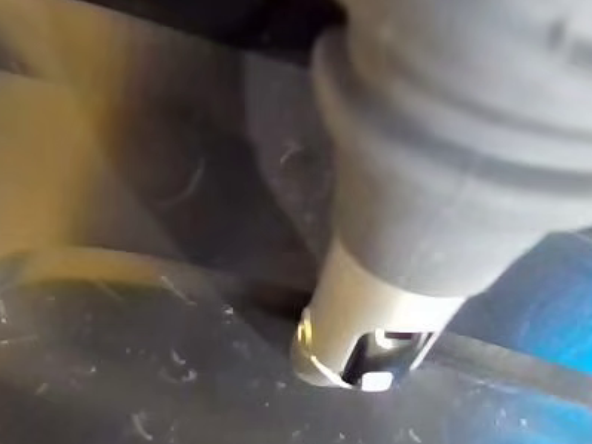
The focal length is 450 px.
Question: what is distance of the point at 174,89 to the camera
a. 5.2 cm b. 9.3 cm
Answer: b

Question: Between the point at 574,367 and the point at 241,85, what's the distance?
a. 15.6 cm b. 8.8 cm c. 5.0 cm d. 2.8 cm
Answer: b

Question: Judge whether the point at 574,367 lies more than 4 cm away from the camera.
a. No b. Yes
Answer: b

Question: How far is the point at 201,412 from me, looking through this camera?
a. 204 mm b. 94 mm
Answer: b

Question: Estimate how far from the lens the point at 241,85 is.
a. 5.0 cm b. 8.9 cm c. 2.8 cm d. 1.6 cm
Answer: b

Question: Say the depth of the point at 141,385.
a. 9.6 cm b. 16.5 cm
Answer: a

